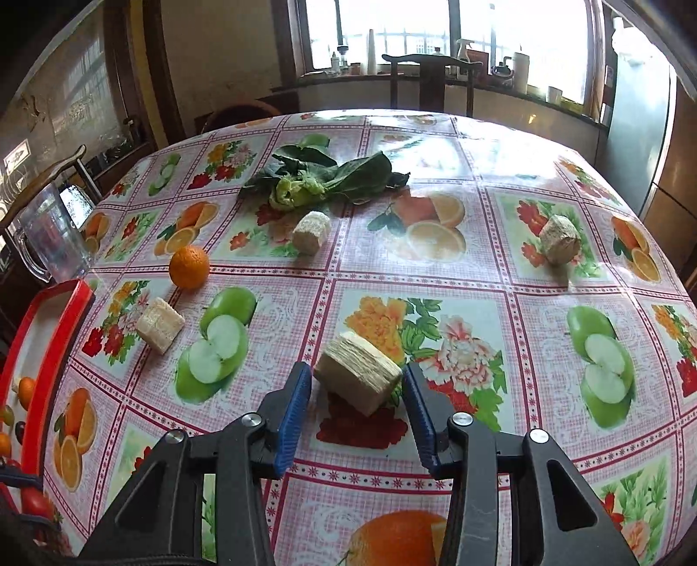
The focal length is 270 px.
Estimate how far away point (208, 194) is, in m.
0.274
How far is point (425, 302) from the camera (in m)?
0.160
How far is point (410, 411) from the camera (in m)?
0.096
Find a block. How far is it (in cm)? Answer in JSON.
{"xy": [358, 376], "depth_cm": 10.8}
